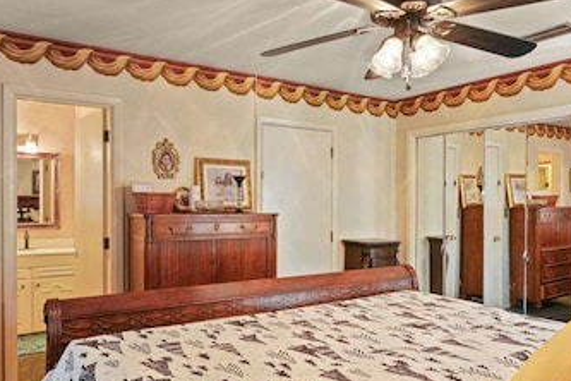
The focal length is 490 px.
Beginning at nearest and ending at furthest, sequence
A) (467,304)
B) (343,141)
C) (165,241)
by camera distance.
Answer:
(467,304) → (165,241) → (343,141)

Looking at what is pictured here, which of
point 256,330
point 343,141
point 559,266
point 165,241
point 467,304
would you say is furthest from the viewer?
point 343,141

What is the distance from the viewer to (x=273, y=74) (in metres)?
4.31

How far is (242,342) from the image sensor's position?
2.05 meters

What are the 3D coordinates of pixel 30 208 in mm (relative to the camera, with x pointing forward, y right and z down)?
(5215, -2780, 197)

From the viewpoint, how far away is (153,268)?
3.39m

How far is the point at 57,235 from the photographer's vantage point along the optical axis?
527 centimetres

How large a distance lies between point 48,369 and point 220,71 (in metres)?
2.78

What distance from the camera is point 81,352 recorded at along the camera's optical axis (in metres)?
1.84

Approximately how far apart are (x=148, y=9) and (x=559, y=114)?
10.2 ft

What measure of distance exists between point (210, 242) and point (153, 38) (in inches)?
59.3

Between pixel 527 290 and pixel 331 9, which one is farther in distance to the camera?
pixel 527 290

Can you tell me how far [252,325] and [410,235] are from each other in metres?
3.14

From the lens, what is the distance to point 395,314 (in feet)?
8.31

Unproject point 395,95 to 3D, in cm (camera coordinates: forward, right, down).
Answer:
(506, 113, -98)

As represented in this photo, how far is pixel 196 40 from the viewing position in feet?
11.1

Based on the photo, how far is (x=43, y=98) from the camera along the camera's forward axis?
133 inches

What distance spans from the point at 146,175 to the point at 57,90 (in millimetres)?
878

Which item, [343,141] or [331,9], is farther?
[343,141]

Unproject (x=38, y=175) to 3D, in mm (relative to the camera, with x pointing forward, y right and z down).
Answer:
(5218, -2685, -156)

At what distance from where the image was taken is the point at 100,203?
3821mm

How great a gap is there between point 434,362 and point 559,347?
63cm

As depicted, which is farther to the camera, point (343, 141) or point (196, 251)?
point (343, 141)
